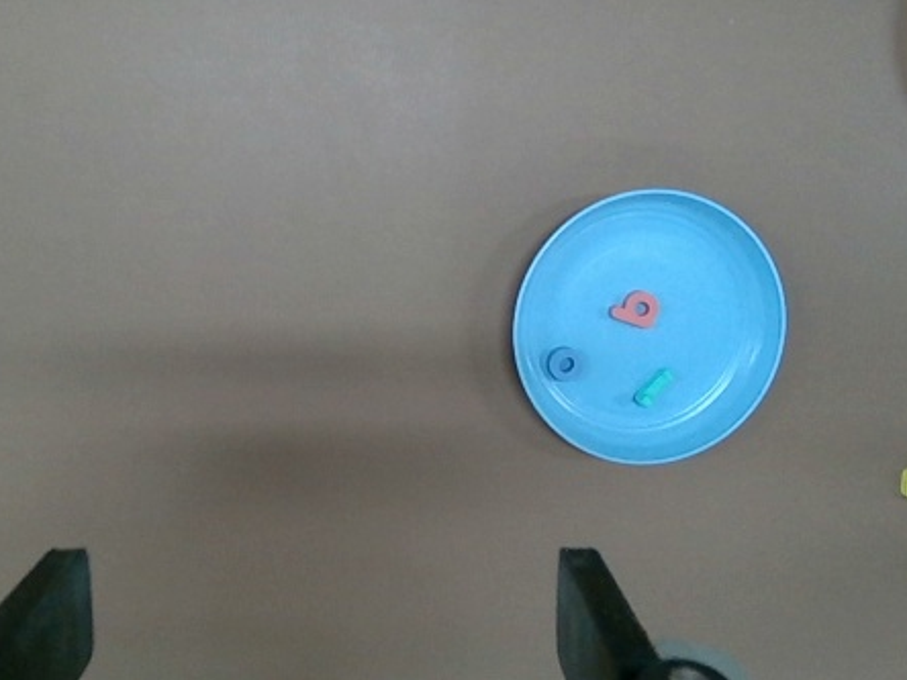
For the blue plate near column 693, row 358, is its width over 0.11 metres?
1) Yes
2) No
1) Yes
